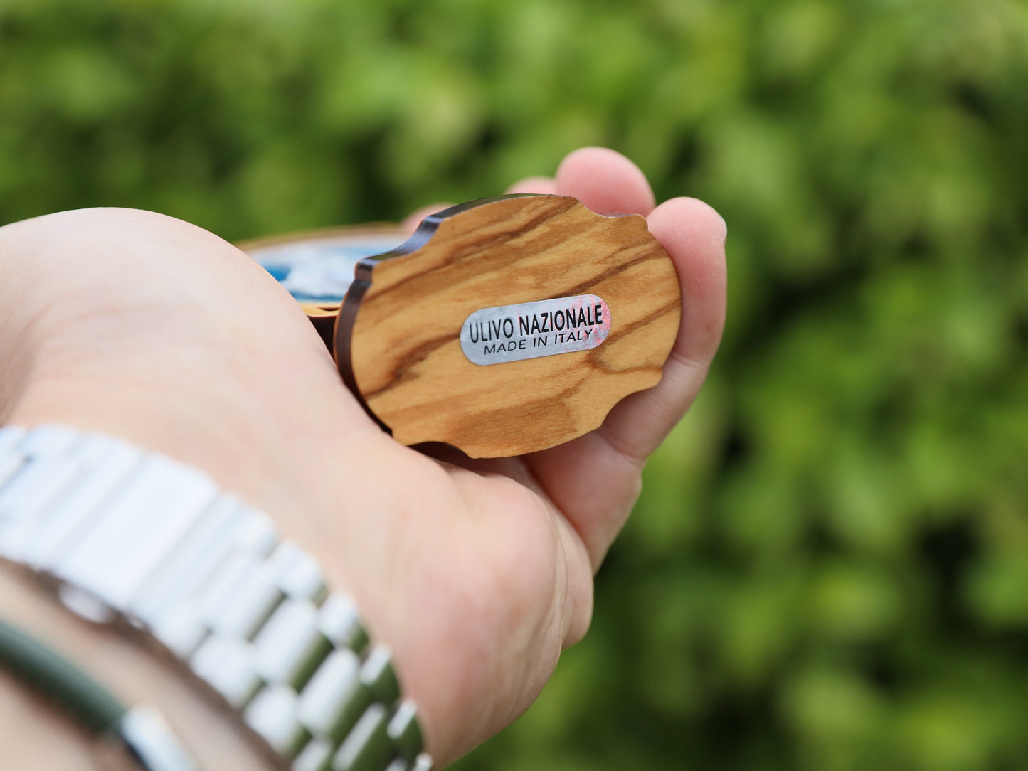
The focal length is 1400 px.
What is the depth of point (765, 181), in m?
0.307
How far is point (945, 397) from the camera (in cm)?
31.4
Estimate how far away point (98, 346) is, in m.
0.195
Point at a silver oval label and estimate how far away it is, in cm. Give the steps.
Pixel: (535, 329)
Edges: (461, 341), (610, 316)
Span in pixels = sqrt((610 - 461)^2 + (341 - 316)^2) = 151 px
Actual span: about 2.4 cm
Depth = focal length * actual span / span in pixels = 1400 * 2.4 / 151 = 22.3 cm
